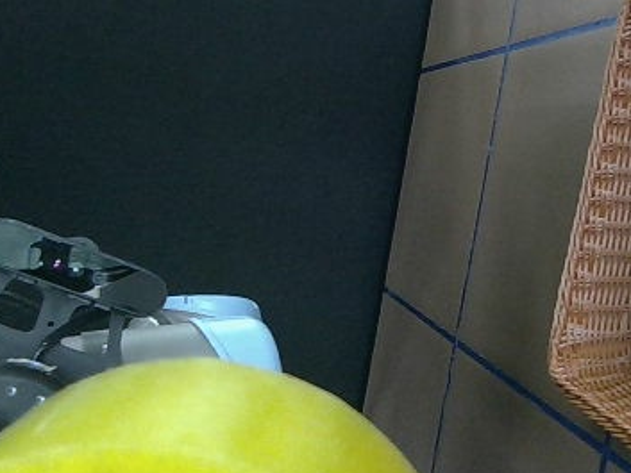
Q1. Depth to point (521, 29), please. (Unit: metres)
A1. 1.040 metres

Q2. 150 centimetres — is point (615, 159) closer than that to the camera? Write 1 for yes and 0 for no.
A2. 1

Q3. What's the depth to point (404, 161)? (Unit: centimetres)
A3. 148.3 centimetres

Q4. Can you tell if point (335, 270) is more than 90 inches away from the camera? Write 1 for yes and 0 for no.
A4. 0

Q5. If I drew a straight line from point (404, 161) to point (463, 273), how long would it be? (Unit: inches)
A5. 16.1 inches

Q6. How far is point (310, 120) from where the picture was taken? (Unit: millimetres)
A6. 1453 millimetres

